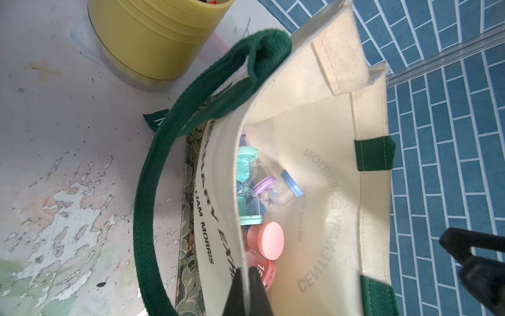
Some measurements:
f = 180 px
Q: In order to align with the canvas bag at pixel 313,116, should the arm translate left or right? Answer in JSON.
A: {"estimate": "right"}
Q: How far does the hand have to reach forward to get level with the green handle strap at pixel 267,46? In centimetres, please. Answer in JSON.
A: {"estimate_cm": 3.6}
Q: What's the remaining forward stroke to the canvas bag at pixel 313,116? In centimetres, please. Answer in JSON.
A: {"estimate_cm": 16.3}
